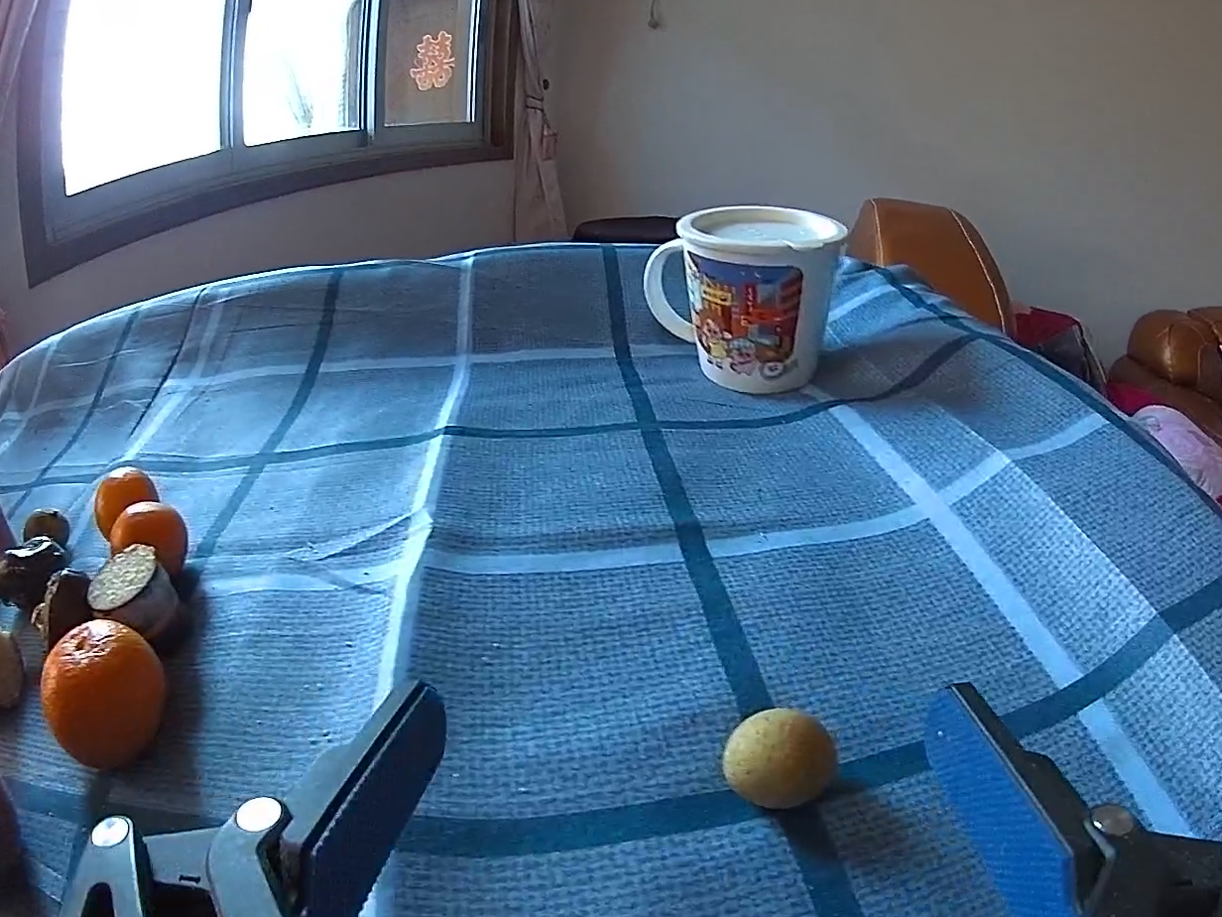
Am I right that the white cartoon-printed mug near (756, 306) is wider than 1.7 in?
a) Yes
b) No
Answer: a) Yes
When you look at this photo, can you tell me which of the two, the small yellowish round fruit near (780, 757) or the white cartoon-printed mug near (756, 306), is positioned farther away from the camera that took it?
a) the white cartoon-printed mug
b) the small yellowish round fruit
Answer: a) the white cartoon-printed mug
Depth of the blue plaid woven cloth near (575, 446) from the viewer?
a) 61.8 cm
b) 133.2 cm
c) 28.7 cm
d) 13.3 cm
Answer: c) 28.7 cm
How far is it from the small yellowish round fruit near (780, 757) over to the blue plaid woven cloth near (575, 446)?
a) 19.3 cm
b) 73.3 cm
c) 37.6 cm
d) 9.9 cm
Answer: a) 19.3 cm
